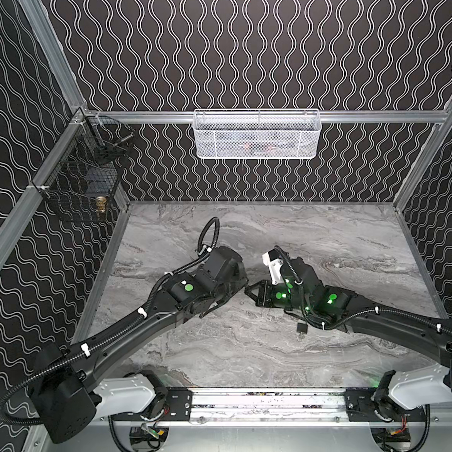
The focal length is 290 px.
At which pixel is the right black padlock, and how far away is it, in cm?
(302, 331), 87.5 cm
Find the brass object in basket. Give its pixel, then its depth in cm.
(100, 200), 82.6 cm
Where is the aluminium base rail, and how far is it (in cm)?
(209, 406), 76.9 cm
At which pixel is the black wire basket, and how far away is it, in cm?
(80, 182), 94.8 cm
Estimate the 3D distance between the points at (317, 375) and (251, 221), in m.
0.595
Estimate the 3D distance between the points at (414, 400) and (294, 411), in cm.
29.9
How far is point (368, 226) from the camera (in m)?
1.155
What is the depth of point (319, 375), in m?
0.810
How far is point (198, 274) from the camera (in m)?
0.588
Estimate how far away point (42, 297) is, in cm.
76.7
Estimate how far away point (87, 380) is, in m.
0.414
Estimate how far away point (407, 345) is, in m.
0.494
